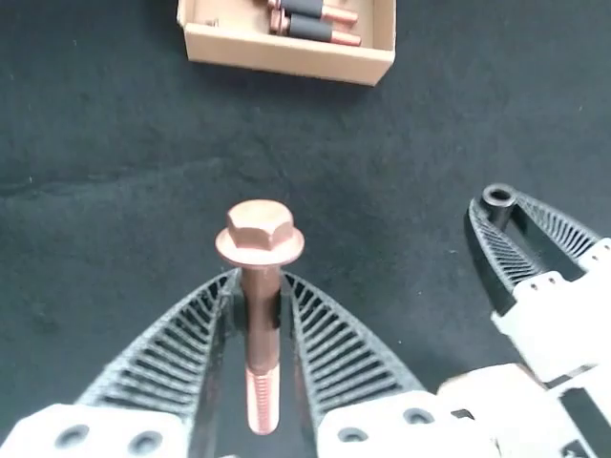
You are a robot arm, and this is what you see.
Input: distance the spot at (513,92) and the bolt at (259,236)
Report lengths in cm.
Output: 34.6 centimeters
Input: Find which of the bolt at (259,236) and the spot at (591,178) lies farther from the camera.
Output: The spot at (591,178)
Input: What's the range from the camera to the spot at (513,92) (cm)?
Output: 37.3 centimeters
Input: How far apart, point to point, are the spot at (354,300) and the spot at (75,310) (cm)?
Output: 18.9 centimeters
Input: I'd like to know how much farther the spot at (19,262) is than the spot at (71,414) from where the camera is. Report lengths in cm.
Output: 21.8 centimeters
Input: Of the spot at (469,135) and the spot at (75,310), is the latter farther from the camera? (yes/no)
Output: No
